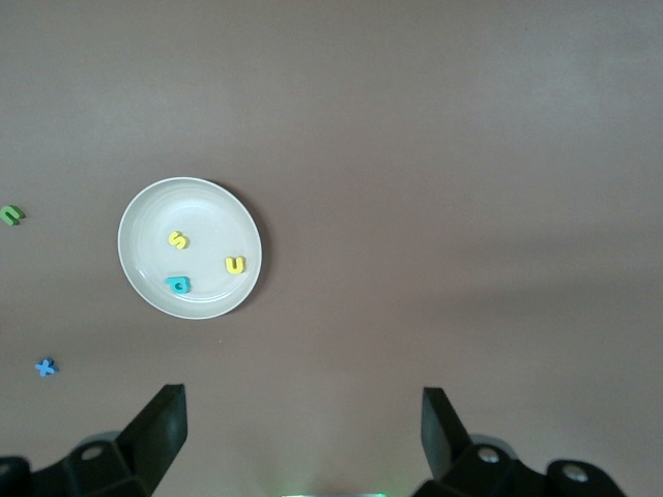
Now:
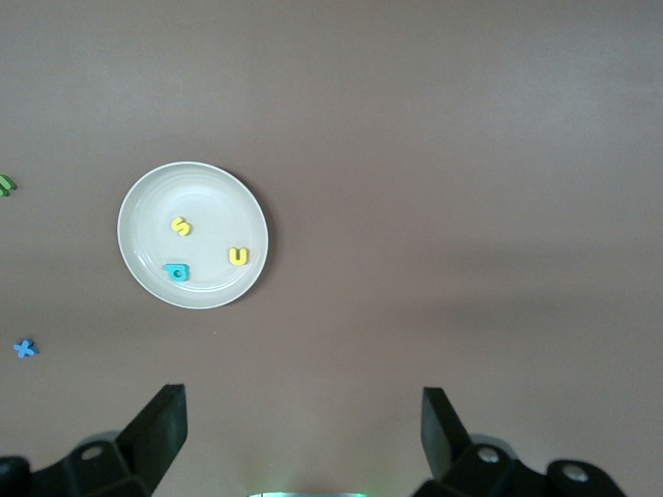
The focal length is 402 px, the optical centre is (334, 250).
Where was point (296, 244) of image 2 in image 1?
[291, 249]
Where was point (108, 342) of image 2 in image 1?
[121, 356]
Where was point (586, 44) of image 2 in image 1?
[568, 18]
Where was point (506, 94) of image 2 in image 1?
[487, 79]
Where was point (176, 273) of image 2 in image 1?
[178, 286]
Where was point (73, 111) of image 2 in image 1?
[68, 139]
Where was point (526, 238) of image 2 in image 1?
[524, 224]
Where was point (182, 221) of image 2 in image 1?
[179, 235]
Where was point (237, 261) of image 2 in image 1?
[235, 270]
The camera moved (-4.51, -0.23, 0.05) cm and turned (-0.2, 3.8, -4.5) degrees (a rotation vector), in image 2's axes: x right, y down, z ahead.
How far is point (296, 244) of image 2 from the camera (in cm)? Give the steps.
Same point in image 1: (291, 249)
Lens distortion: small
With the camera's turn undone = (291, 249) rotated by (0.2, -3.8, 4.5) degrees = (264, 243)
Disparity in x = 264 - 296 = -32 px
Pixels from centre = 264 - 334 = -70 px
Depth = (focal length * move right - pixels from centre * move ahead) / disparity = (402 * (-4.51) - (-70) * 0.05) / (-32) = (-1813.02 - (-3.5)) / (-32) = -1809.52 / (-32) = 56.5 cm
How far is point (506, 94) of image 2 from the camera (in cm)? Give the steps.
Same point in image 1: (487, 79)
Lens distortion: small
With the camera's turn undone = (487, 79) rotated by (0.2, -3.8, 4.5) degrees = (470, 93)
Disparity in x = 470 - 506 = -36 px
Pixels from centre = 470 - 334 = 136 px
Depth = (focal length * move right - pixels from centre * move ahead) / disparity = (402 * (-4.51) - 136 * 0.05) / (-36) = (-1813.02 - 6.8) / (-36) = -1819.82 / (-36) = 50.6 cm
